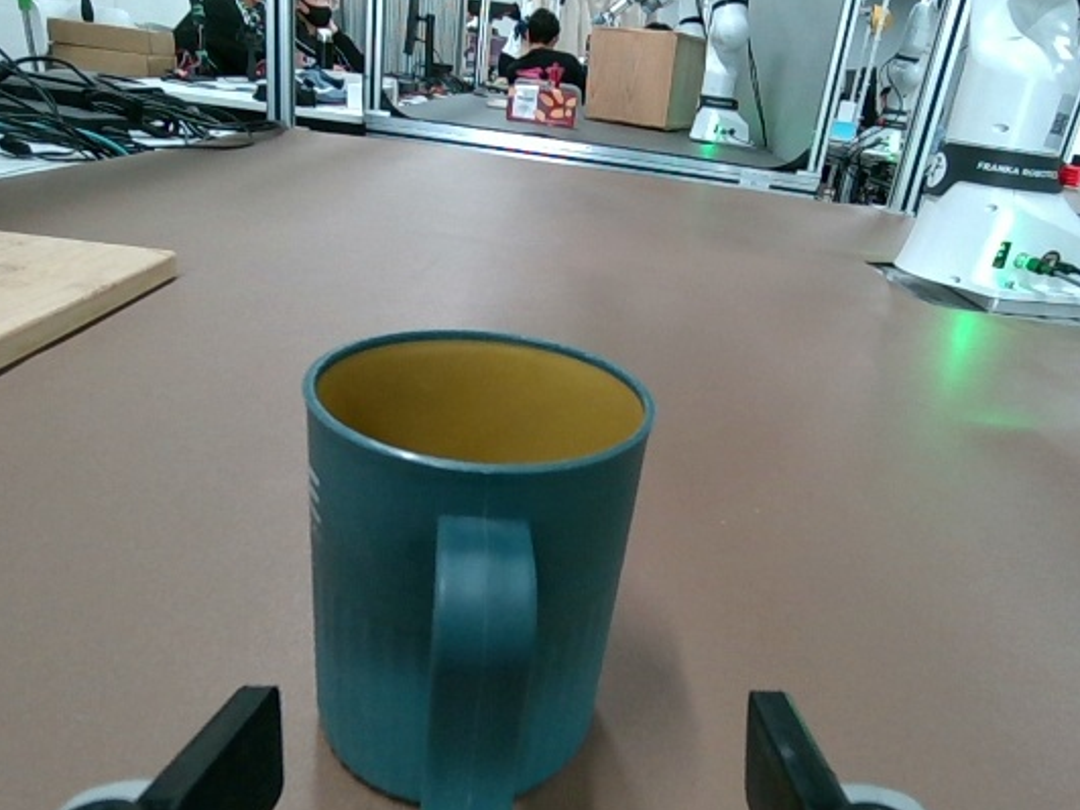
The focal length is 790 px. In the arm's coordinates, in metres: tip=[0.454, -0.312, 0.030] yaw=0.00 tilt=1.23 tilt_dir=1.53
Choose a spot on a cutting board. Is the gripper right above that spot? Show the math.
Cutting board: pixel (15, 308)
Where the gripper would land: (518, 705)
Gap right in the picture ≈ -0.278 m
Gap up in the picture ≈ 0.270 m
Picture right, in the arm's axes = (cos(yaw), sin(yaw)) = (cos(0.00), sin(0.00)) = (1.000, 0.000)
Picture up, in the arm's axes = (-sin(yaw), cos(yaw)) = (0.000, 1.000)
Move = gap right × picture right + gap up × picture up = -0.278 × (1.000, 0.000) + 0.270 × (0.000, 1.000) = (-0.278, 0.270) m
Target = tip + move = (0.454, -0.312) + (-0.278, 0.270) = (0.176, -0.042) m
Distance to move = √((-0.278)² + 0.270²) = 0.388 m
Lined up (within 0.02 m)? 0.388 ≥ 0.02, so no
